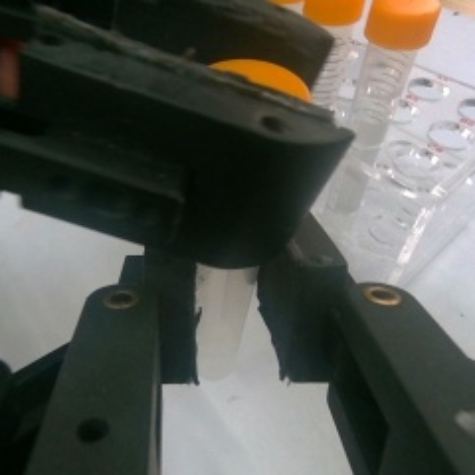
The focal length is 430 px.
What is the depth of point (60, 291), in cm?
21.7
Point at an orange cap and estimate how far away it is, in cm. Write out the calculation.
Pixel: (412, 30)
Edges: (367, 24), (434, 24)
Apparent span = 434 − 367 = 67 px
Actual span ≈ 2.0 cm
Depth = focal length × actual span / apparent span = 430 × 2.0 / 67 = 12.8 cm
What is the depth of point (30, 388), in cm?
6.8
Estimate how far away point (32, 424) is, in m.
0.065
